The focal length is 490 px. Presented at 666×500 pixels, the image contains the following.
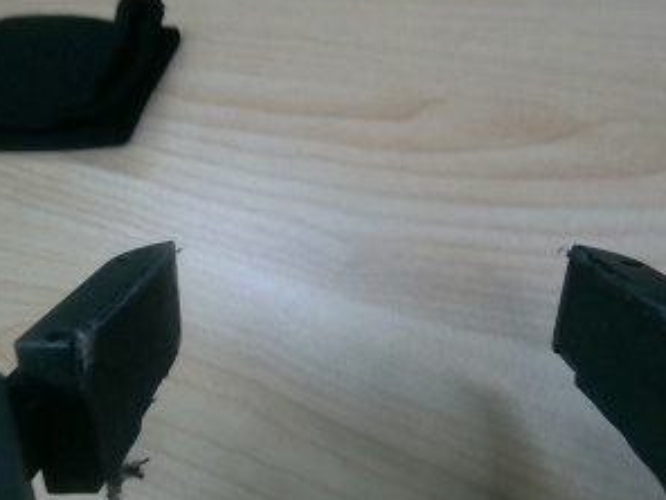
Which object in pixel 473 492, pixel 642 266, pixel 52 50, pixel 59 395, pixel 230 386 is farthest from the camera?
pixel 52 50

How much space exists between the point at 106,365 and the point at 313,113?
0.465 feet

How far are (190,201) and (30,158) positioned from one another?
3.19 inches

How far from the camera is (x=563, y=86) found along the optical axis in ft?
0.590

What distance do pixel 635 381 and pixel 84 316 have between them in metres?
0.083

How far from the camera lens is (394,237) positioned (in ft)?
0.506

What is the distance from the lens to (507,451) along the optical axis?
0.118 m

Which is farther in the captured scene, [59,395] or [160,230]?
[160,230]

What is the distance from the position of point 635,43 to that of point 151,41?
201mm

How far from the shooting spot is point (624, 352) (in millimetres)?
80

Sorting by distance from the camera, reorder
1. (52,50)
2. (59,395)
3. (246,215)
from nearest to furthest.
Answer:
(59,395) → (246,215) → (52,50)

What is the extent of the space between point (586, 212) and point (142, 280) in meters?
0.131

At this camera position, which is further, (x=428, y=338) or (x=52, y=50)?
(x=52, y=50)

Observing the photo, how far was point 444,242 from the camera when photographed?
0.496ft

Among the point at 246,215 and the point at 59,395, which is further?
the point at 246,215

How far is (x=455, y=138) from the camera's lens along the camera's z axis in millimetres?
173

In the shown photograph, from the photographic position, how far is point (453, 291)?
0.466ft

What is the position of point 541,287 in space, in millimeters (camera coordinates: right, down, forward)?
(58, 10, 139)

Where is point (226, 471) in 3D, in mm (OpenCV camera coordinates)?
(-27, 56, 123)

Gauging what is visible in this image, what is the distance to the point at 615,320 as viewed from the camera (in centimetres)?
8.1

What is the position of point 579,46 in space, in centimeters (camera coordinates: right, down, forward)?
(9.5, -7.9, 19.1)

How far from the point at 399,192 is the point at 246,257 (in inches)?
2.16

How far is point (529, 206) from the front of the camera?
6.08 inches
